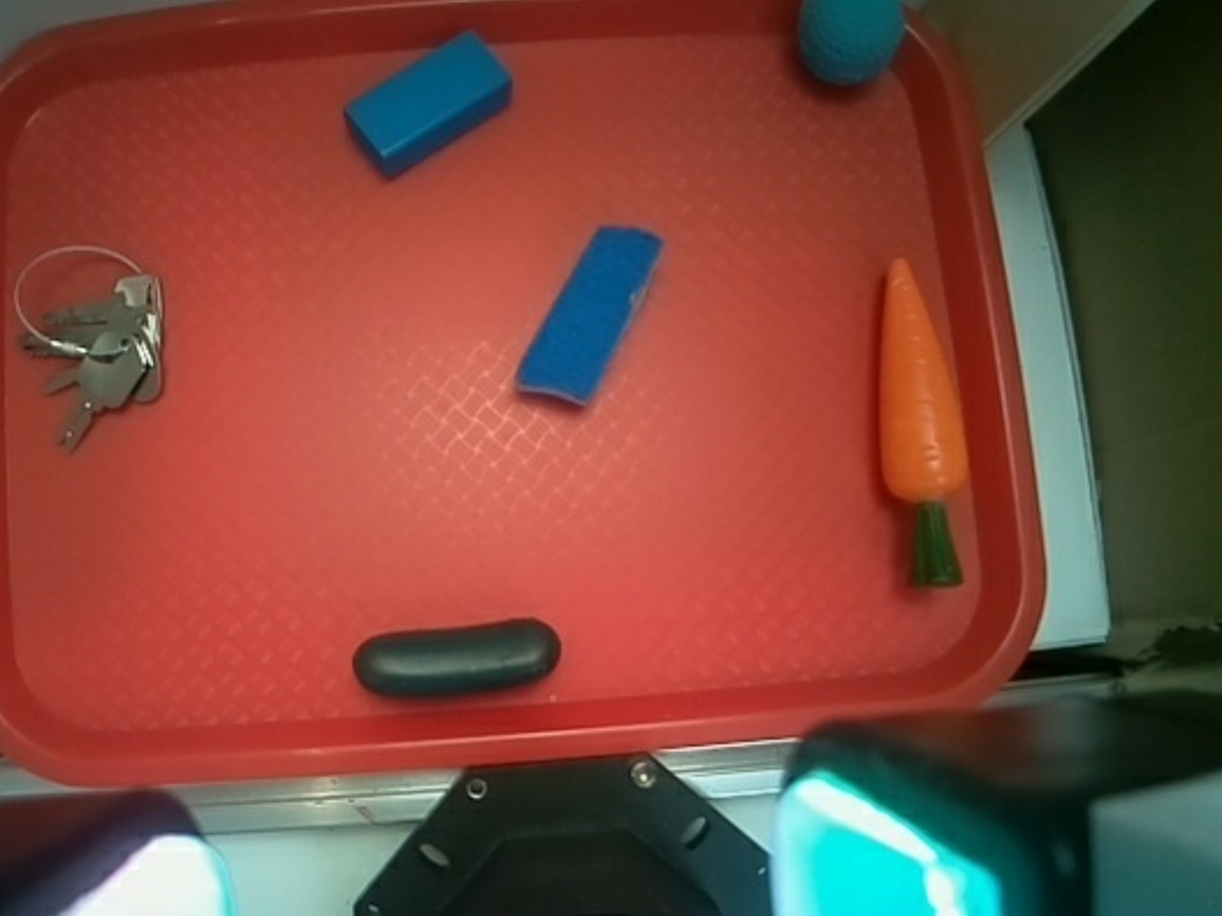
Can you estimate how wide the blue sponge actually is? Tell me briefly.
roughly 2.9cm

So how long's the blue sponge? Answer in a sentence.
It measures roughly 7.0cm.

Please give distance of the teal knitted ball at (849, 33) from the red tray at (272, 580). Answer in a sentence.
My estimate is 30.5cm.

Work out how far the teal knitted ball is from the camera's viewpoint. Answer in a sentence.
It's 27.7cm away.

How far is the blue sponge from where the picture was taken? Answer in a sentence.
It's about 28.4cm away.

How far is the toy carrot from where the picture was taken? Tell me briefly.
Roughly 27.5cm.

